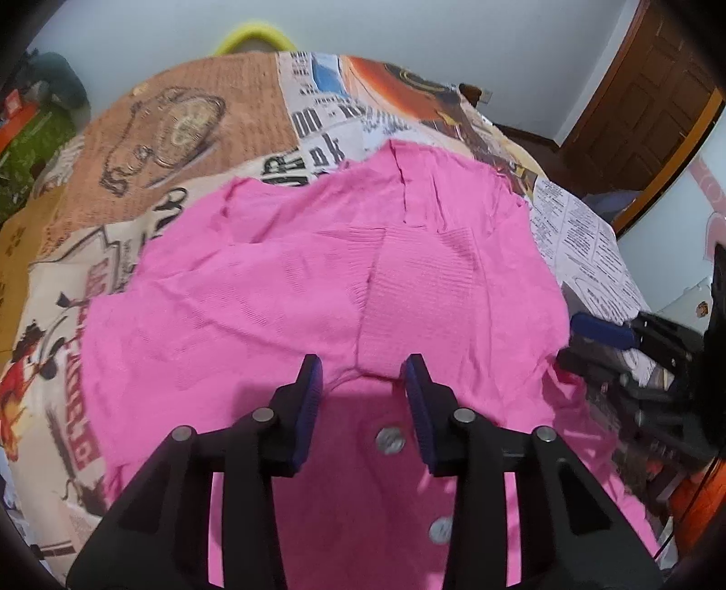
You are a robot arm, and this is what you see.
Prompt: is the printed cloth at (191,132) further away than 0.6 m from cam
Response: No.

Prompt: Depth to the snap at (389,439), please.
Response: 0.123 m.

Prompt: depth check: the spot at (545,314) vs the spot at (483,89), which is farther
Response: The spot at (483,89).

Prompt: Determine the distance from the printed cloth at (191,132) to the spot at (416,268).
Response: 0.375 m.

